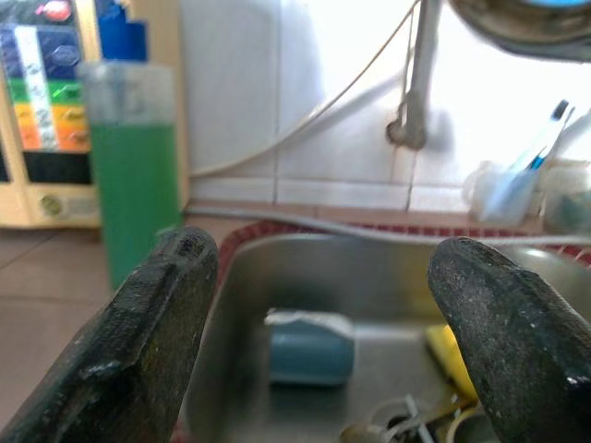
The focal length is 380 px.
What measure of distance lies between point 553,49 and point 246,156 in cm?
39.8

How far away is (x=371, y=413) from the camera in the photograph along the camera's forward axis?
0.396m

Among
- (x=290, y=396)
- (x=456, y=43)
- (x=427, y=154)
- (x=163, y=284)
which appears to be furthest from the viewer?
(x=427, y=154)

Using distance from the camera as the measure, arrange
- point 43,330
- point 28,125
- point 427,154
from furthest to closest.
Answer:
1. point 427,154
2. point 28,125
3. point 43,330

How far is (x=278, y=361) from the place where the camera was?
0.393 metres

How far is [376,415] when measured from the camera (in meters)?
0.394

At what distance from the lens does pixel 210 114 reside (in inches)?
19.29

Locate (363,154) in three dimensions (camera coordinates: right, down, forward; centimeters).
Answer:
(8.9, -8.9, 50.9)

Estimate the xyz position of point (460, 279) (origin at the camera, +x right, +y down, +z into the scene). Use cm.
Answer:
(3.9, 1.4, 8.9)

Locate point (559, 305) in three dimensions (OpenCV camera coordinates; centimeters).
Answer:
(4.8, 1.6, 6.7)

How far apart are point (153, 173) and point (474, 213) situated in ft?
1.353

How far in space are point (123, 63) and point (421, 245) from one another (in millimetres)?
362

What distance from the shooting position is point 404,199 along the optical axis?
53.1cm

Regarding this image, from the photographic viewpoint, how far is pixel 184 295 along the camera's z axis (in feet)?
0.246

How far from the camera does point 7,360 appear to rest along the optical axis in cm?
22.4

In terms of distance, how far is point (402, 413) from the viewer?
15.66 inches

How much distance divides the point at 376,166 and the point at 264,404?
329mm

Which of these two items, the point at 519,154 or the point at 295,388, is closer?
the point at 295,388

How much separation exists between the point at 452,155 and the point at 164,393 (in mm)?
514

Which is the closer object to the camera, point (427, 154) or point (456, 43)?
point (456, 43)

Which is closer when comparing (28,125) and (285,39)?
(28,125)

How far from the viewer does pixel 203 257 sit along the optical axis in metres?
0.088

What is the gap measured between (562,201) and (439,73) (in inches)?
8.47
